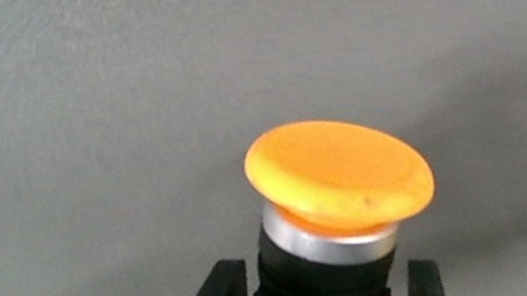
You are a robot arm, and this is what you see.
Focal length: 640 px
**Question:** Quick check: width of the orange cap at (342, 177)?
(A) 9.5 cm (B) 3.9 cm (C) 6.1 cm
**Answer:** (B) 3.9 cm

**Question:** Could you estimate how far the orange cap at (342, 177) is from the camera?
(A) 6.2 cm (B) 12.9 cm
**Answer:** (B) 12.9 cm

